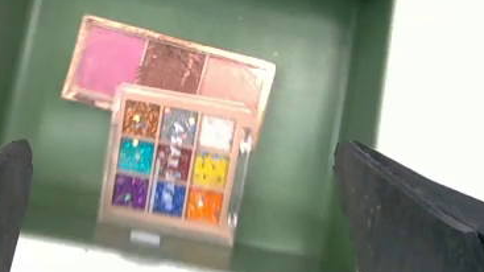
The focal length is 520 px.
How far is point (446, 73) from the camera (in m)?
0.429
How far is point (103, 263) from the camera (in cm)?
40.0
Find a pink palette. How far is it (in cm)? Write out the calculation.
Pixel: (169, 62)
Opposite edges: (73, 55), (265, 105)
Size in the image = sqrt((265 - 73)**2 + (105 - 55)**2) = 198 px
Real size ~ 10.5 cm
Distance from the camera = focal length * real size / size in the image = 520 * 10.5 / 198 = 27.6 cm
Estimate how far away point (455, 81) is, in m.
0.428
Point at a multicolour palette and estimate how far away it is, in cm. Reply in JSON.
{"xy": [174, 165], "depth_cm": 26.3}
